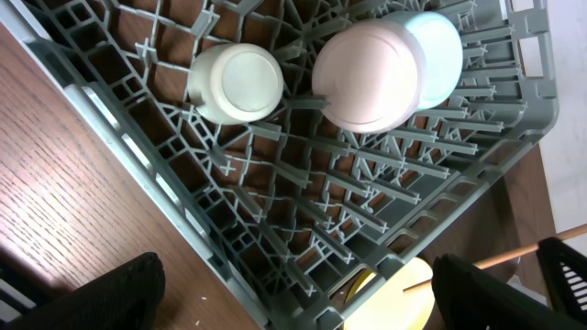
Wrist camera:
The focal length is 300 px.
So is the dish rack located at (306, 203) left of the fingers, or right of them? Reply in plain English.
Answer:
To line up with the dish rack located at (306, 203), the gripper must shift right.
How far forward until the jaws are level with the dish rack located at (306, 203)? Reply in plain English.
Answer:
Counting only the direction the gripper points, the dish rack located at (306, 203) is ahead of the jaw tips by 23.7 centimetres.
